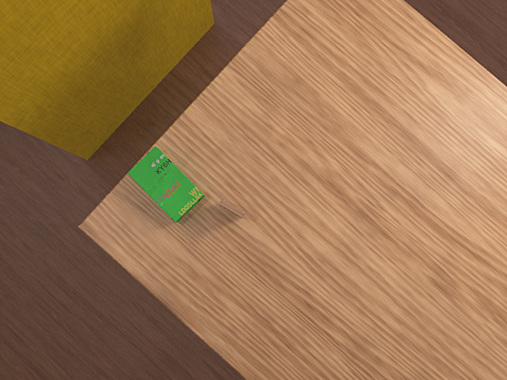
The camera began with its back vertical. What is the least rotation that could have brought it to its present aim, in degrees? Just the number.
85

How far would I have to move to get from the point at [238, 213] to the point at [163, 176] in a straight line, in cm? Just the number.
13

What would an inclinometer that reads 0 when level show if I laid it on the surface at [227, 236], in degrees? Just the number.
0

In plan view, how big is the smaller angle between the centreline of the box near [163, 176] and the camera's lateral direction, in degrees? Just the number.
46

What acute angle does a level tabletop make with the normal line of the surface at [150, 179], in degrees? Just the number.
90

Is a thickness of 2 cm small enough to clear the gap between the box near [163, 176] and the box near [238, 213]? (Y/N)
Y

